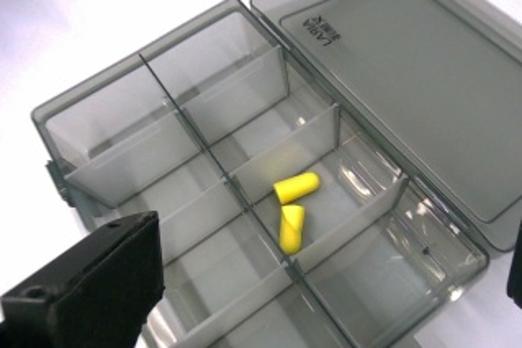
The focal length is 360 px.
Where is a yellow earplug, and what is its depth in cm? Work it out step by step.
Pixel: (290, 188)
Edge pixels: (276, 194), (317, 178)
Span in pixels = √((317 − 276)² + (194 − 178)²) = 44 px
Real span ≈ 2.4 cm
Depth = focal length × real span / span in pixels = 360 × 2.4 / 44 = 19.6 cm
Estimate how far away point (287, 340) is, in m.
0.171
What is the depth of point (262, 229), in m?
0.192
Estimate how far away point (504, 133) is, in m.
0.200
